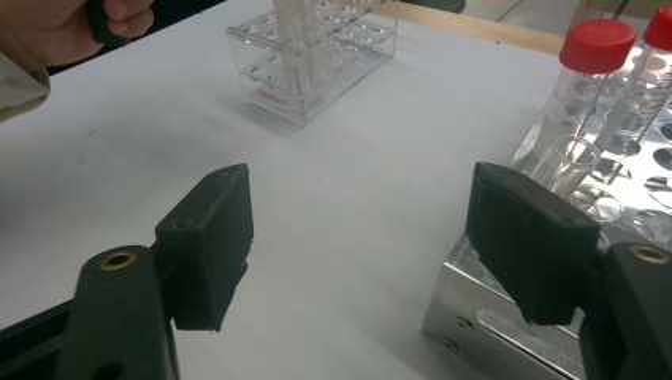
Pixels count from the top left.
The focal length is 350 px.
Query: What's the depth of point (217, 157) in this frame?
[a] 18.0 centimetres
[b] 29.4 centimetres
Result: b
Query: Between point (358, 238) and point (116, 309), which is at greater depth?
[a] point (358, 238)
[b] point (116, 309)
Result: a
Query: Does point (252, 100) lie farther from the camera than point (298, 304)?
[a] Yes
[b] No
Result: a
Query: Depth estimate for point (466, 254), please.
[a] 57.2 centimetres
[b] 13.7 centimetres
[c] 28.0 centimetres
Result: b
